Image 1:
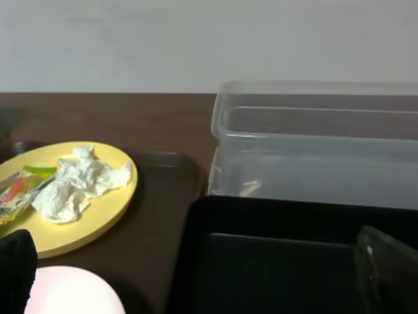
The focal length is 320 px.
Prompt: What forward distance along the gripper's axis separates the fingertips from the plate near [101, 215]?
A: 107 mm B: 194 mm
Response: B

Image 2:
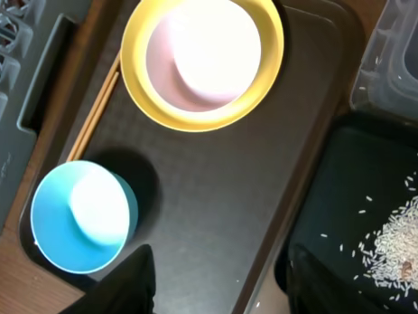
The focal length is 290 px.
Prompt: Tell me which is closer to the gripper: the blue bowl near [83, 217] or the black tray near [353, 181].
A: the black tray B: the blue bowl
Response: A

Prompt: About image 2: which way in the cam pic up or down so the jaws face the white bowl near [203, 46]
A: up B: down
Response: A

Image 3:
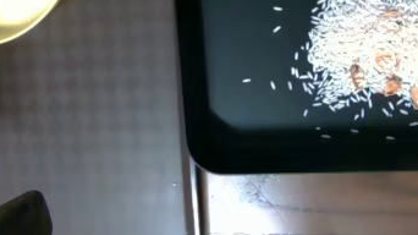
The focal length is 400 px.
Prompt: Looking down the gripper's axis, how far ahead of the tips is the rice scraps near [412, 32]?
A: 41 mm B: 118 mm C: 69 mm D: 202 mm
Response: D

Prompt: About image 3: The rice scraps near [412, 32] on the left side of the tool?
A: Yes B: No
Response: B

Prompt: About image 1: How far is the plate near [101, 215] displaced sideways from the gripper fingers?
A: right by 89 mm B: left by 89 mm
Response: B

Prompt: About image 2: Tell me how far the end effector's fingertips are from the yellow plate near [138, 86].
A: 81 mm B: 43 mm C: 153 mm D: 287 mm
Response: D

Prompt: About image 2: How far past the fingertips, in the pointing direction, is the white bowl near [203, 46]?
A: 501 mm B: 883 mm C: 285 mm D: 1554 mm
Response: C

